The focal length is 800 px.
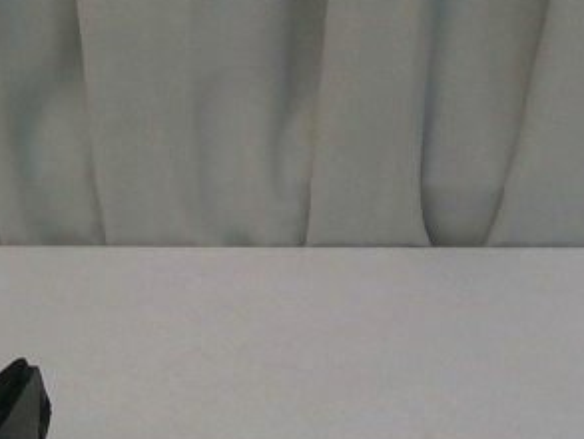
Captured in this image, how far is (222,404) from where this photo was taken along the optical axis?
1.455ft

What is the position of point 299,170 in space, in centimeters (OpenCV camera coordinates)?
(0.5, -3.3, 52.8)

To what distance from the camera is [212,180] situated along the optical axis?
0.529 metres

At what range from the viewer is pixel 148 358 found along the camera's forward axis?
0.474 metres

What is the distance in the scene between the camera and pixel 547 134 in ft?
1.619

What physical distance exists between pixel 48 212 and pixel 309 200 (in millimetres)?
183

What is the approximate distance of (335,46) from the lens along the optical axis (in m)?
0.452

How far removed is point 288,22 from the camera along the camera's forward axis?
0.461m

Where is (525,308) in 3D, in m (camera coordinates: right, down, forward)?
(0.150, 0.057, 0.518)

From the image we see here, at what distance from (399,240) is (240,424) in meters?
0.192

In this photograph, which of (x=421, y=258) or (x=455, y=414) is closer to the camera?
(x=455, y=414)

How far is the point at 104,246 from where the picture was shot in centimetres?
56.8

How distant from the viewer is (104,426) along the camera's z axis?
42.9cm

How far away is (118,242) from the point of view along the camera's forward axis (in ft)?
1.840

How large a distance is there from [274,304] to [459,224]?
14.6 cm

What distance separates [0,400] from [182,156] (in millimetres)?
421

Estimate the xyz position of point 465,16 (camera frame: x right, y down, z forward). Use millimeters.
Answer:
(101, -118, 462)

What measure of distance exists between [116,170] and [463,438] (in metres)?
0.267

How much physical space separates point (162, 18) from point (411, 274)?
24.0 cm

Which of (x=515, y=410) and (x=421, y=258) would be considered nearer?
(x=515, y=410)
